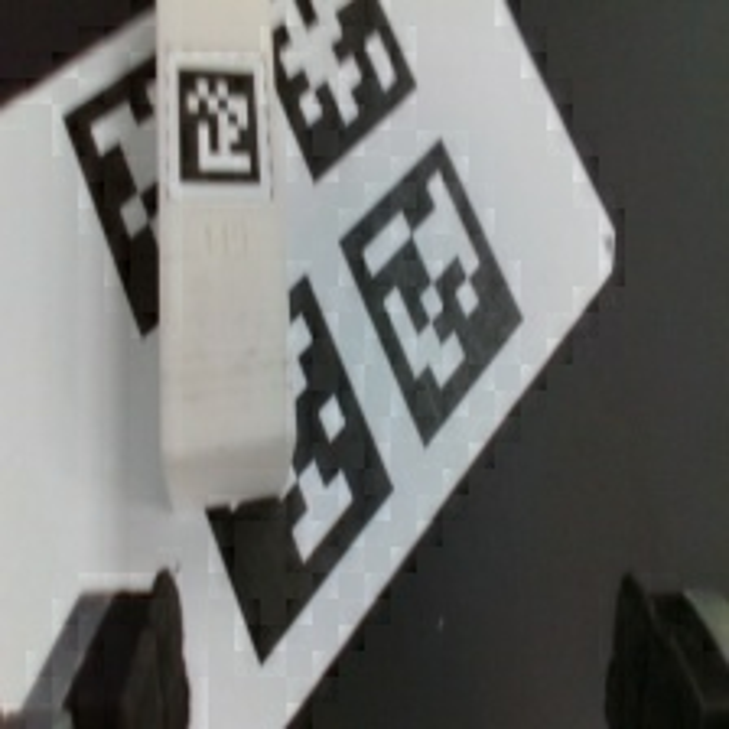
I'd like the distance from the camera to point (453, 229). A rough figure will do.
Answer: 0.18 metres.
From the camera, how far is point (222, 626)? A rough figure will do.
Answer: 0.14 metres.
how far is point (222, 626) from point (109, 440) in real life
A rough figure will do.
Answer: 0.04 metres.
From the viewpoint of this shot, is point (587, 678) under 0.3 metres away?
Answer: Yes.
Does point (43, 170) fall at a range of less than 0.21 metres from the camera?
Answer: Yes.
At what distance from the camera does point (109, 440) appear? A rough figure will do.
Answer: 0.14 metres.
